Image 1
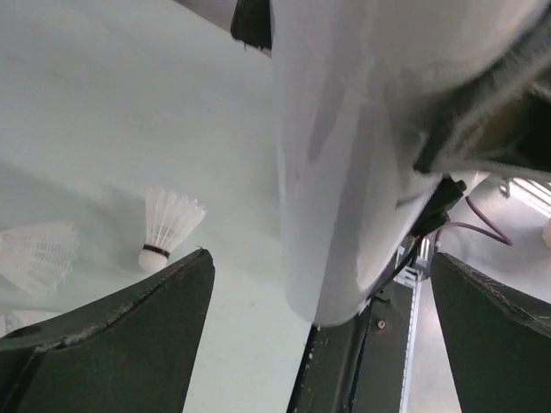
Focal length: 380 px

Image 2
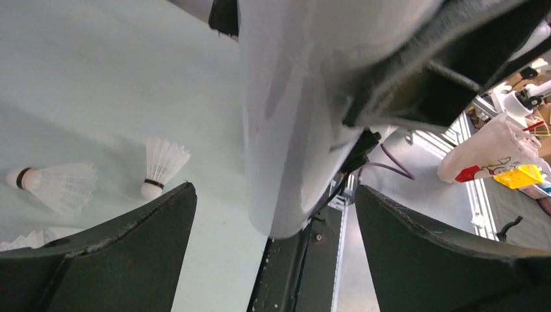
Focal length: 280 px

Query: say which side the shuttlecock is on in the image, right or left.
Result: left
